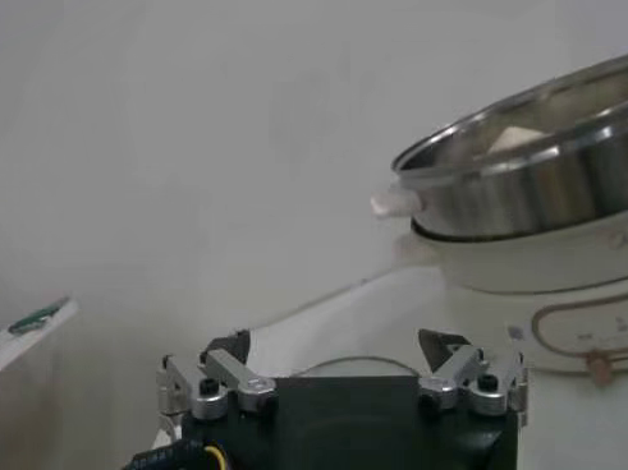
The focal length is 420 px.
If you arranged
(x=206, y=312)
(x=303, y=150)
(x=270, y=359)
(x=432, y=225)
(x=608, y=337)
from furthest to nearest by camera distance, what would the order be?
(x=206, y=312) > (x=303, y=150) > (x=270, y=359) > (x=432, y=225) > (x=608, y=337)

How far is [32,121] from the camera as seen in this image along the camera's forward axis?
0.689 m

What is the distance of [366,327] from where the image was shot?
617 mm

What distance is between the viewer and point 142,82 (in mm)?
684

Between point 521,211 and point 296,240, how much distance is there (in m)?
0.473

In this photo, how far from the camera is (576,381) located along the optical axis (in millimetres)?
365

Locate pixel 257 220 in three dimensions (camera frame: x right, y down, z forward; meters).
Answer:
(-0.100, -0.026, 0.746)

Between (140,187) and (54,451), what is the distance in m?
0.583

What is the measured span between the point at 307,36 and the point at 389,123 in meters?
0.194

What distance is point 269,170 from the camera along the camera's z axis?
0.727 metres

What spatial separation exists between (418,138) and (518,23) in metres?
0.239

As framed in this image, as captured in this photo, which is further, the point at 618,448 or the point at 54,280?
the point at 54,280

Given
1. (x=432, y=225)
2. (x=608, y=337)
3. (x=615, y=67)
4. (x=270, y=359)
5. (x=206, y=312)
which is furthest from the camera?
(x=206, y=312)

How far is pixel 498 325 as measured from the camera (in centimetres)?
38.9

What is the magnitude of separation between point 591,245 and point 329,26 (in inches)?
20.98

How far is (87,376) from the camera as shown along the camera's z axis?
0.804m

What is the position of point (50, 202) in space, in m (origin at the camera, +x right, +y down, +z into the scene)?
(-0.456, -0.056, 0.721)

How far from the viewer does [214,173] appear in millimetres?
723

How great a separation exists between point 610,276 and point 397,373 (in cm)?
24.6

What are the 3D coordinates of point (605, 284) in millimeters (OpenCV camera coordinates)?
(225, 38, 321)

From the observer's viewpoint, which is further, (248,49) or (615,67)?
(248,49)

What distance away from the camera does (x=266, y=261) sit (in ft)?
2.505

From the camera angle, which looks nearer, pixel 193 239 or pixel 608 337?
pixel 608 337
